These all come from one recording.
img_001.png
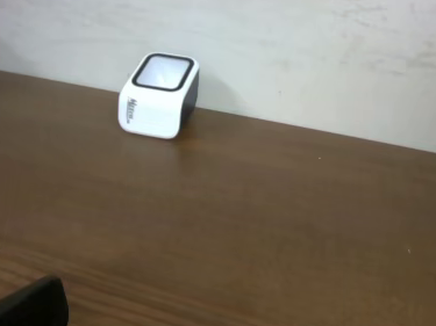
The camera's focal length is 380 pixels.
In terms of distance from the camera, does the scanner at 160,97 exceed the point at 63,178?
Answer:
yes
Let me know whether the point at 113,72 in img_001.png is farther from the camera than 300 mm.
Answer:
yes
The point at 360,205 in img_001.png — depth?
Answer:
436 mm
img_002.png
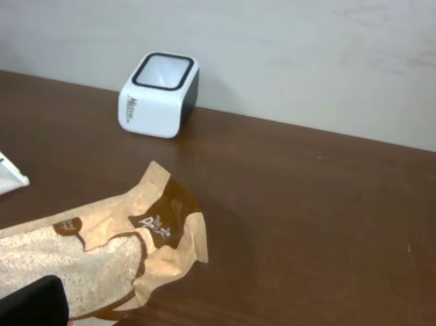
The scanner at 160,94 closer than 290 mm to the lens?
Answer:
no
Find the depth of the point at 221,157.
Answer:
509 mm
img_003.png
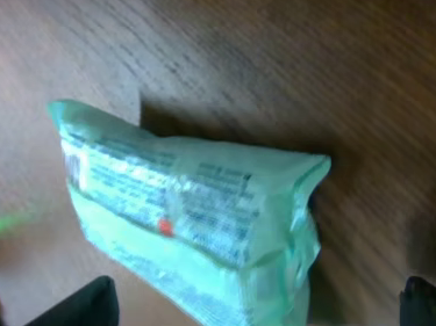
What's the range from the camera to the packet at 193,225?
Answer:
104 mm
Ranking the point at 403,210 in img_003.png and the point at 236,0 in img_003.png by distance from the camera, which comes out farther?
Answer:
the point at 236,0 in img_003.png
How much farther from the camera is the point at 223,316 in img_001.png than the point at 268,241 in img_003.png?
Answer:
200 mm
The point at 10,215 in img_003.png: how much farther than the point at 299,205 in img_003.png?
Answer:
200 mm
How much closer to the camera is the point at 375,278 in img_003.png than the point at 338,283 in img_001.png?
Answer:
218 mm
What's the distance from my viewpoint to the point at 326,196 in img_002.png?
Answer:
444 mm
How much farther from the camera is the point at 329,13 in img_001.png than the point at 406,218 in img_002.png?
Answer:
118 mm
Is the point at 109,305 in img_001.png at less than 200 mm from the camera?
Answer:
no
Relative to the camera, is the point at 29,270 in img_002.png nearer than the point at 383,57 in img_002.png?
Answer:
yes
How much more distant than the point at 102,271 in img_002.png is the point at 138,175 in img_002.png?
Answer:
157 mm
